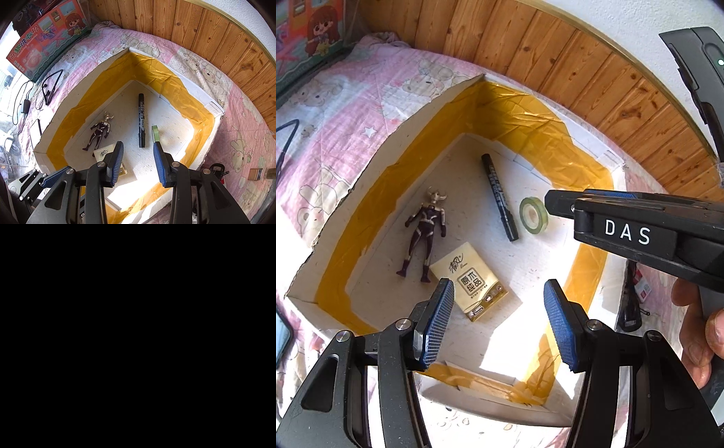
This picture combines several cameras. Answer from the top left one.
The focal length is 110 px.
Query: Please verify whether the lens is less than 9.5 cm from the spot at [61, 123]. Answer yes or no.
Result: no
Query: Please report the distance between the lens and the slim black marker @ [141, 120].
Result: The photo places the slim black marker @ [141, 120] at a depth of 24.4 cm.
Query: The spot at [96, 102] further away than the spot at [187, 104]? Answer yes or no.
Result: yes
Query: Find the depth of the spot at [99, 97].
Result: Seen from the camera, the spot at [99, 97] lies at a depth of 23.1 cm.
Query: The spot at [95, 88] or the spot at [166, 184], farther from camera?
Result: Between the spot at [95, 88] and the spot at [166, 184], the more distant from the lens is the spot at [95, 88].
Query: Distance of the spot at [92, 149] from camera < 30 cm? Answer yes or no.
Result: yes
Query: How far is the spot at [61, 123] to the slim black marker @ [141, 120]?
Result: The real-world distance between the spot at [61, 123] and the slim black marker @ [141, 120] is approximately 17.8 cm.
